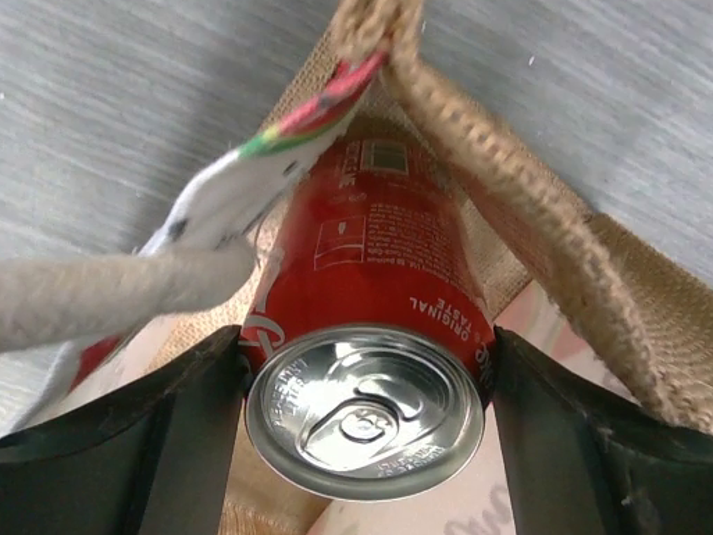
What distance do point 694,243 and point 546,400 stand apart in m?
0.181

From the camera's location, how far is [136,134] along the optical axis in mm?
212

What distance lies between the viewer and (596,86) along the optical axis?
0.208 meters

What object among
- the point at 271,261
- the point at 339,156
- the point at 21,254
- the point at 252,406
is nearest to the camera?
the point at 252,406

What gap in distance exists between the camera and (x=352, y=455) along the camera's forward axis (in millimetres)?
124

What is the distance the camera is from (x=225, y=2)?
0.195 meters

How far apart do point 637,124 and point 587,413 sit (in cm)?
16.8

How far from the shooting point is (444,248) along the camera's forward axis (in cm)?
13.6

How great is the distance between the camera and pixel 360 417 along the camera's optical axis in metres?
0.119

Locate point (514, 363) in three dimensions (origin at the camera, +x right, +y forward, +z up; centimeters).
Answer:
(3.4, 11.7, -2.1)

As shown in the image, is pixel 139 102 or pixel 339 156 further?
pixel 139 102

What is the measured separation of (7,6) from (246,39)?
0.272 ft

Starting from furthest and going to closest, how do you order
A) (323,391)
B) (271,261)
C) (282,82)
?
(282,82)
(271,261)
(323,391)

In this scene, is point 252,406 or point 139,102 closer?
point 252,406

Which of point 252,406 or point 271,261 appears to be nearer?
point 252,406

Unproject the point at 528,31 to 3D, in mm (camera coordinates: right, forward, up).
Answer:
(64, 200, 87)

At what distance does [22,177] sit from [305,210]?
134 mm

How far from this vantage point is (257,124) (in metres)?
0.212

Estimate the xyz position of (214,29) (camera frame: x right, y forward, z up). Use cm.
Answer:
(-5.1, 19.8, 8.6)

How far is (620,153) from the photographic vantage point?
8.58 inches

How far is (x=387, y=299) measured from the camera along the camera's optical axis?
0.374ft

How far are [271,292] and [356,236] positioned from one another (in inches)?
0.92

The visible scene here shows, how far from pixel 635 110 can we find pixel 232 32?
157mm
